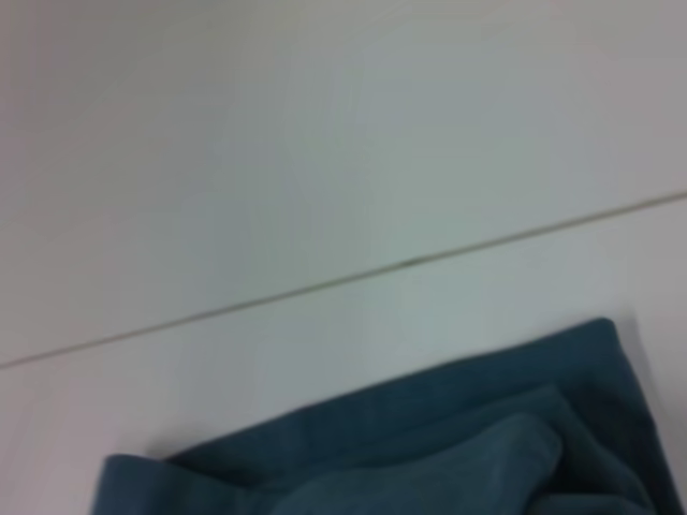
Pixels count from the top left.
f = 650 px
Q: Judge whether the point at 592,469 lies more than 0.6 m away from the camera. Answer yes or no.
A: no
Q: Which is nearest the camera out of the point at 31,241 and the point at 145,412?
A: the point at 145,412
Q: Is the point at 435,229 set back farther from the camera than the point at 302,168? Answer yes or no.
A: no
